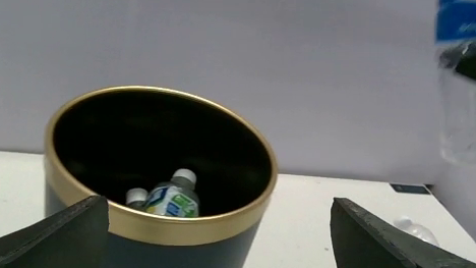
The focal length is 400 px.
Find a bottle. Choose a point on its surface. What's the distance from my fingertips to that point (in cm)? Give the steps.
Where the fingertips would meet: at (217, 207), depth: about 14.9 cm
Bottle: at (174, 199), depth: about 45.3 cm
Forward = object depth - fingertip depth = 45.3 - 14.9 = 30.4 cm
Right of the fingertips: about -5.9 cm
Down from the fingertips: about 2.5 cm
Total distance = sqrt(forward^2 + right^2 + down^2) = sqrt(30.4^2 + (-5.9)^2 + 2.5^2) = 31.1 cm
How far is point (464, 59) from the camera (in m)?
0.29
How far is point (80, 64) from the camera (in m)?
0.65
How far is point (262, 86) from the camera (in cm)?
74.7
